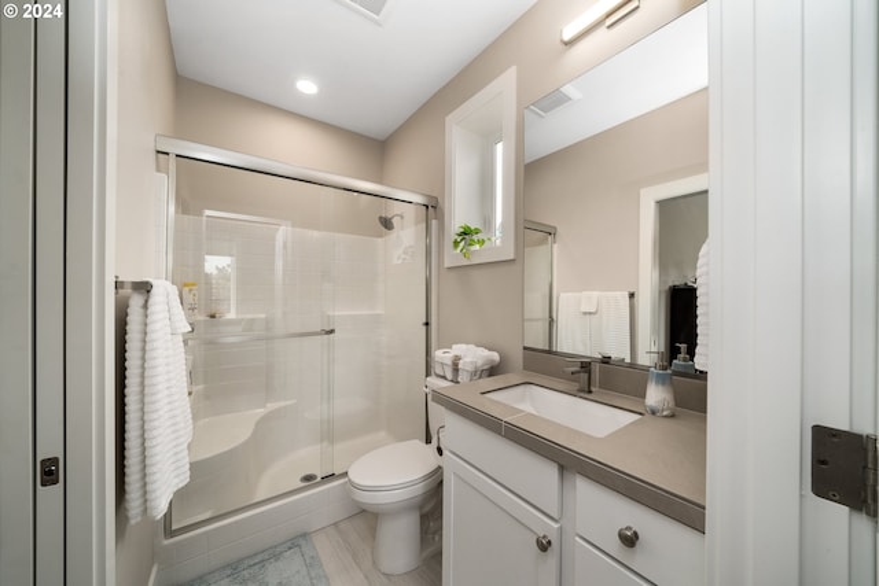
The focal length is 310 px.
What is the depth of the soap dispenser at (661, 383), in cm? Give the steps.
Edges: (660, 350), (660, 416)
Actual size ≈ 19.9 cm
Size in the image = 416 - 350 = 66 px
Depth = focal length × actual size / size in the image = 310 × 19.9 / 66 = 93.5 cm
